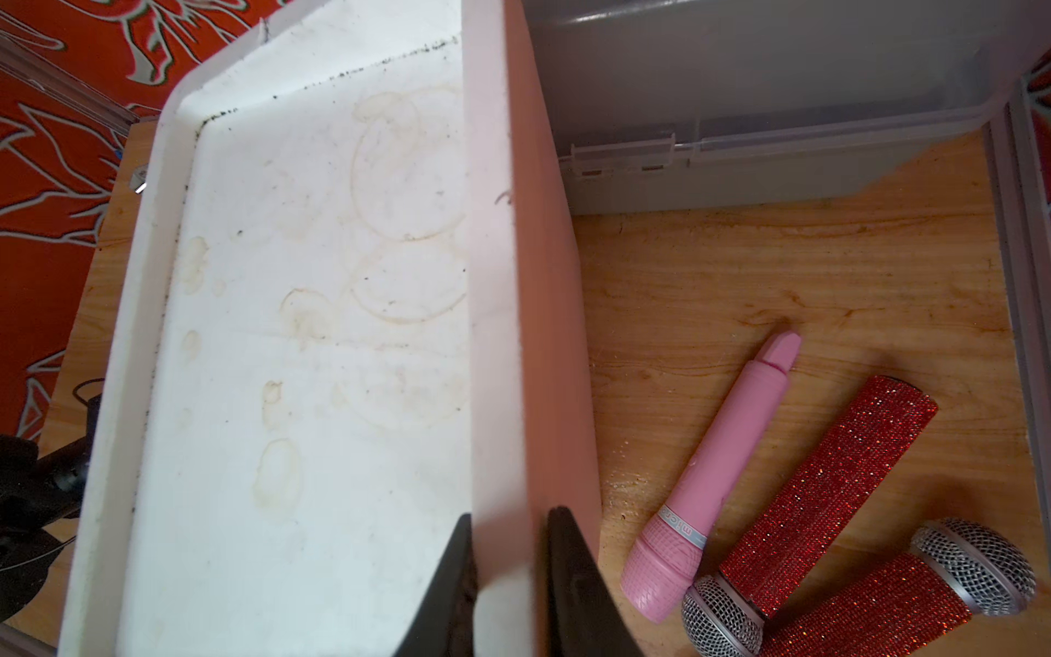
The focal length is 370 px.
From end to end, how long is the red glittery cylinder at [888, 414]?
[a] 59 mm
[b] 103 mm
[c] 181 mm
[c]
